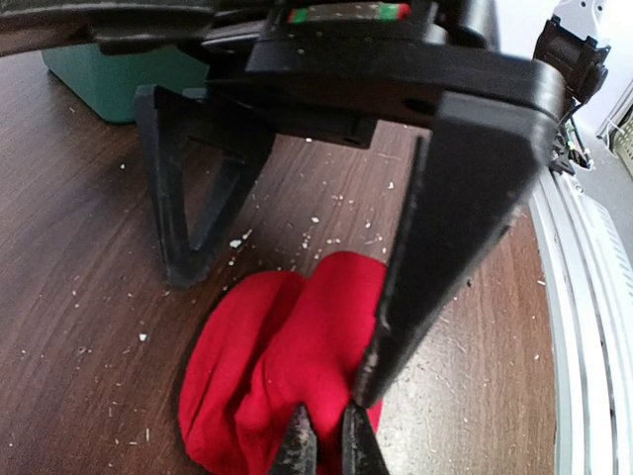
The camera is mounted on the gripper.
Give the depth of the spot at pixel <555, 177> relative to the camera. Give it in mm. About 291 mm from the camera.
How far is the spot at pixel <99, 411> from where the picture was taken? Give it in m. The depth is 0.09 m.
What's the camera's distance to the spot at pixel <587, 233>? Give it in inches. Close to 9 in.
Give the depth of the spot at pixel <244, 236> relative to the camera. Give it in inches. The spot at pixel <244, 236> sits about 6 in away.
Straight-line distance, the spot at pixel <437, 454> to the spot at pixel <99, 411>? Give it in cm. Looks like 13 cm.
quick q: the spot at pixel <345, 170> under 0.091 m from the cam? No.
